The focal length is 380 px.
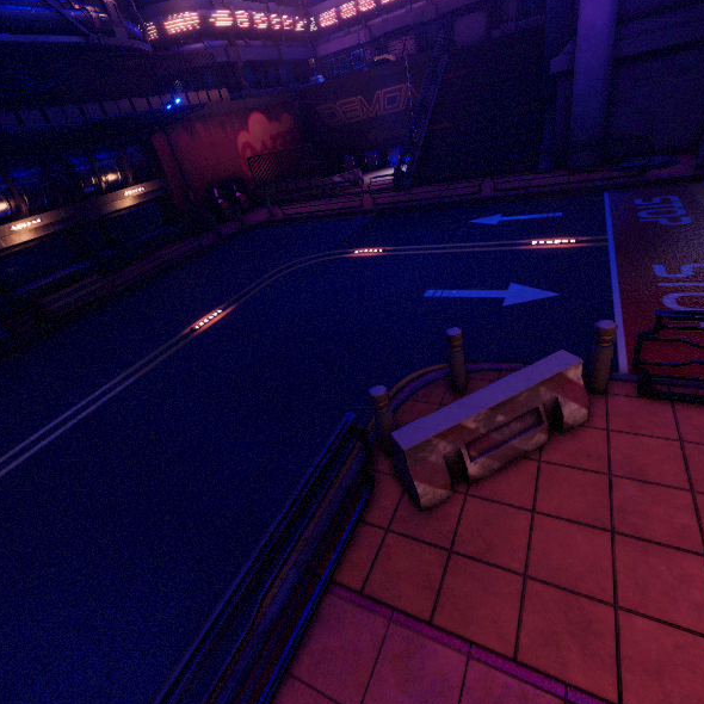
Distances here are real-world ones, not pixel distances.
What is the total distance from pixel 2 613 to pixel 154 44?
2832cm

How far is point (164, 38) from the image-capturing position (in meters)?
21.6

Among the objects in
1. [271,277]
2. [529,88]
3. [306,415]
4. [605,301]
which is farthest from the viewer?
[529,88]

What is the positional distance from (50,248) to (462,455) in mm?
19882

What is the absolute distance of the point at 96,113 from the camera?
17.1 metres

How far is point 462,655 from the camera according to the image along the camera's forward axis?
3.20 meters

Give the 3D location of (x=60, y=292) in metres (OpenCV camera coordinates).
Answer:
(-10.21, -2.08, 13.45)

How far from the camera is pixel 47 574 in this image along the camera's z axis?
5.00m

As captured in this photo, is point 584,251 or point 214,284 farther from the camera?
point 214,284

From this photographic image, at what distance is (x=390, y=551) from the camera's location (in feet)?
13.3

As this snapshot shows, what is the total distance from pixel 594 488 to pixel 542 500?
0.58 metres

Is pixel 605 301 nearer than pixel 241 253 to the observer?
Yes

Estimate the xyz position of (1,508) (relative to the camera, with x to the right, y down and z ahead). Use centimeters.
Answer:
(-563, 252, 624)

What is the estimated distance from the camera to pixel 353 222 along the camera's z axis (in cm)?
1677

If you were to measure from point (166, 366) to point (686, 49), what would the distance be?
19.5 meters

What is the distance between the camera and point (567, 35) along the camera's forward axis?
16144mm

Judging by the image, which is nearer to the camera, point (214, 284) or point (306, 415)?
point (306, 415)

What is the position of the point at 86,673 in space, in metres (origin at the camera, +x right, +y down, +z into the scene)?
(-2.66, 3.23, 3.92)

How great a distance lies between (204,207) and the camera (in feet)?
73.2

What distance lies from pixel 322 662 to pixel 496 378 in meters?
4.25

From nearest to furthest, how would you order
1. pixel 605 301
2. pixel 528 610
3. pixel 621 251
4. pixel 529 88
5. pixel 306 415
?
1. pixel 528 610
2. pixel 306 415
3. pixel 605 301
4. pixel 621 251
5. pixel 529 88

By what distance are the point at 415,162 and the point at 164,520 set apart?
19.7 m

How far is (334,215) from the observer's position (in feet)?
60.2
